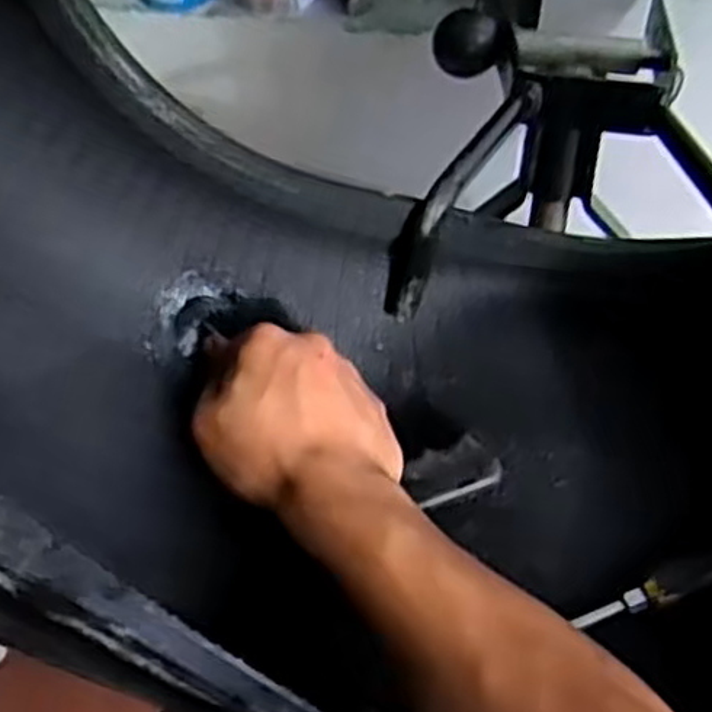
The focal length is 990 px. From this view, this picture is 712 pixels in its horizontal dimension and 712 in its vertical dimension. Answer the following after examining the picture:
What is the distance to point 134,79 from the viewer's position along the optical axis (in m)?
0.38

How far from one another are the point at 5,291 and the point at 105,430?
7.7 cm

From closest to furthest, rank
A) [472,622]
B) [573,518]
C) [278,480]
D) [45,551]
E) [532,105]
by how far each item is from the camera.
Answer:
[45,551]
[472,622]
[278,480]
[573,518]
[532,105]

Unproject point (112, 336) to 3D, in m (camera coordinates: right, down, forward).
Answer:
(-0.118, -0.009, 0.482)

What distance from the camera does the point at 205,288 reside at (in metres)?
0.51

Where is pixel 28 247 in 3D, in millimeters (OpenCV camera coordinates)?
(-146, -48, 447)

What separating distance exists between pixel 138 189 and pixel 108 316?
62mm

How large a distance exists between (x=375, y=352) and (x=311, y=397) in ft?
0.32

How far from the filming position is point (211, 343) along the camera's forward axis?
1.643 ft

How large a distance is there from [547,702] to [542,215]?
0.38 meters

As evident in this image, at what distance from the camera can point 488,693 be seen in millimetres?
341

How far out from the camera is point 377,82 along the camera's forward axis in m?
0.81

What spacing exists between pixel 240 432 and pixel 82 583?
13.0 centimetres

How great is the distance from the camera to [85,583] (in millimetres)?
325

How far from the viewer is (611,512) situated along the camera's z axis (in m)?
0.48

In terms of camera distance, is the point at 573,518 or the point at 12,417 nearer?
the point at 12,417

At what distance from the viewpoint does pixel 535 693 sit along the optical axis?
33.5 centimetres

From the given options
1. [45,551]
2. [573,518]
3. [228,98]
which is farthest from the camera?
[228,98]

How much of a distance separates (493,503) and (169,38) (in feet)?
1.53

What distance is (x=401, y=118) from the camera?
2.720ft

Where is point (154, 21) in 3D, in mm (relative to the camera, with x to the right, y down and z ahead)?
(-149, -248, 749)

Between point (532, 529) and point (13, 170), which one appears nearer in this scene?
point (13, 170)

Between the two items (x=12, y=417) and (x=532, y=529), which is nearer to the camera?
(x=12, y=417)
